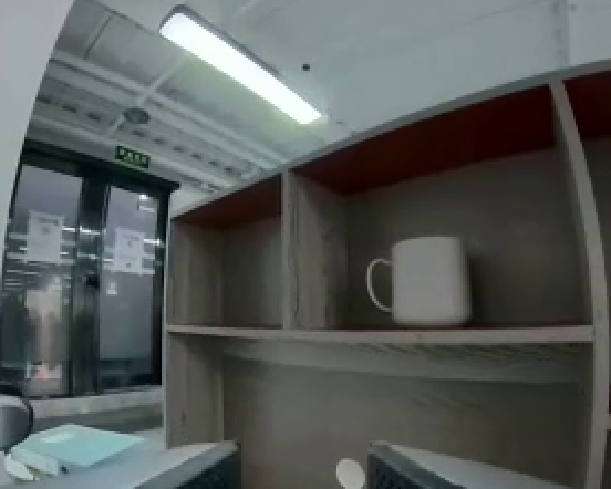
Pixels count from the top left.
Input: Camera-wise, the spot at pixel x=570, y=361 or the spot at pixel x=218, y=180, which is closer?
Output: The spot at pixel x=570, y=361
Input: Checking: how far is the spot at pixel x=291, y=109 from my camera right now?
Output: 2.20 m
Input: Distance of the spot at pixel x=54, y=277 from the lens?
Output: 2.70 m
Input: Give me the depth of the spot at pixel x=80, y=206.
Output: 2.98 m
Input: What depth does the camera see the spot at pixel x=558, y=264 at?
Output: 0.32 m
